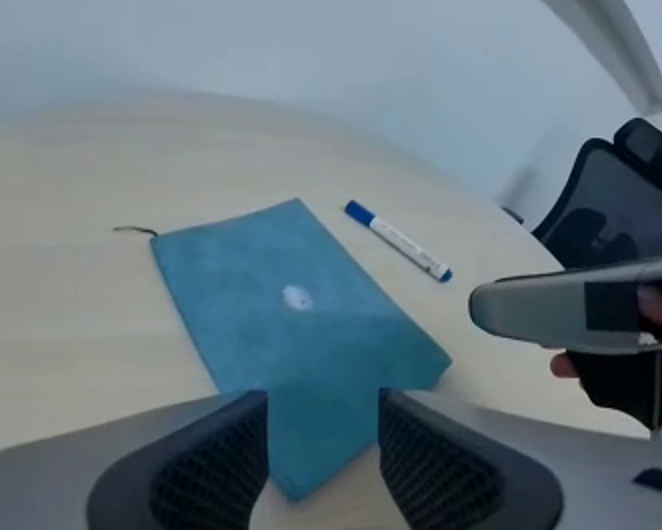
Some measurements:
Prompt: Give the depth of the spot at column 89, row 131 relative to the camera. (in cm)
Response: 35.4 centimeters

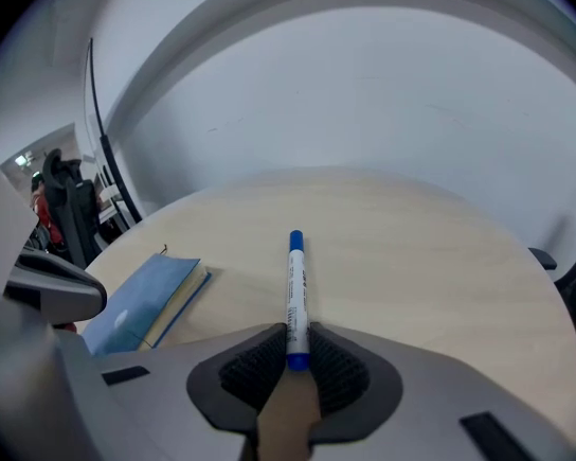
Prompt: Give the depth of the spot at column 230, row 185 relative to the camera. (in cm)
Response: 56.6 centimeters

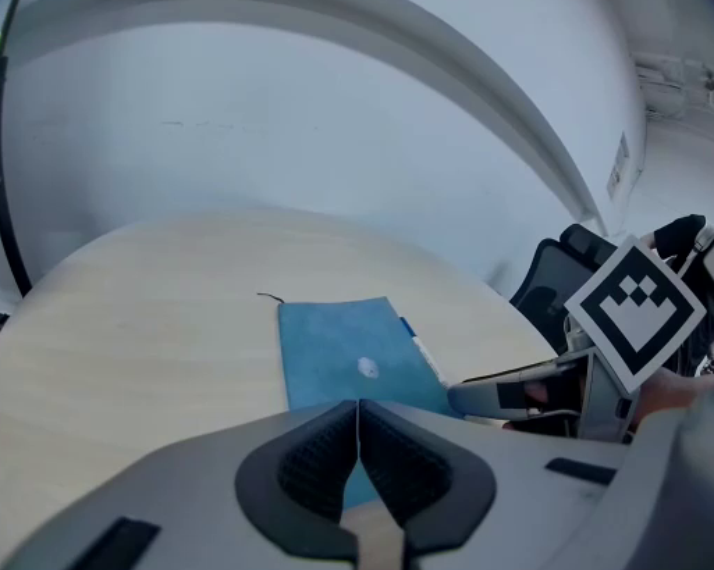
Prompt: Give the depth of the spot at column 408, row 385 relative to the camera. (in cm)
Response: 19.9 centimeters

